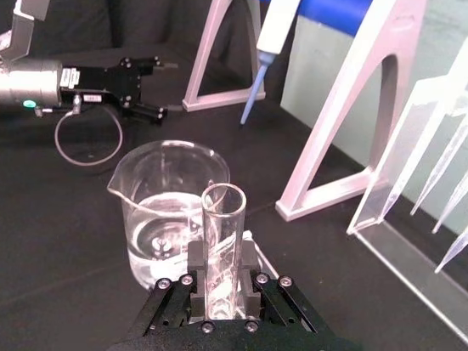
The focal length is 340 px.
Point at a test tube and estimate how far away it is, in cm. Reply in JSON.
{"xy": [219, 232], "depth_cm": 13.3}
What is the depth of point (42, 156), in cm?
47.0
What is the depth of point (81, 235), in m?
0.366
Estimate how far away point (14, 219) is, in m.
0.379
